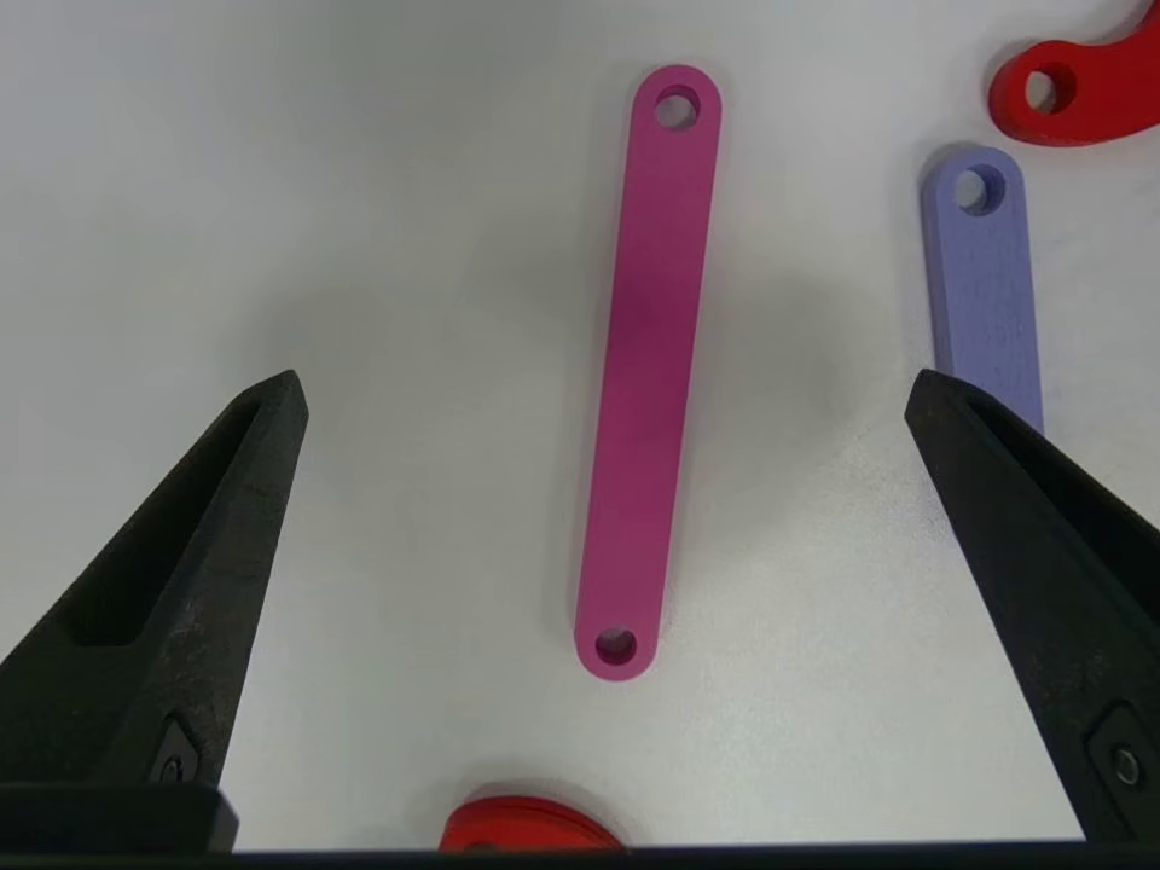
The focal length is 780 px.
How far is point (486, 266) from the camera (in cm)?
16.8
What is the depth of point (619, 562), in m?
0.17
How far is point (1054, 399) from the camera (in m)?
0.17
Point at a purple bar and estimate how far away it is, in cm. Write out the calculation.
Location: (981, 285)
Edges: (929, 293), (1032, 285)
Span in the image = sqrt((1032 - 929)^2 + (293 - 285)^2) = 103 px
Actual span: about 2.0 cm
Depth = focal length * actual span / span in the image = 780 * 2.0 / 103 = 15.1 cm
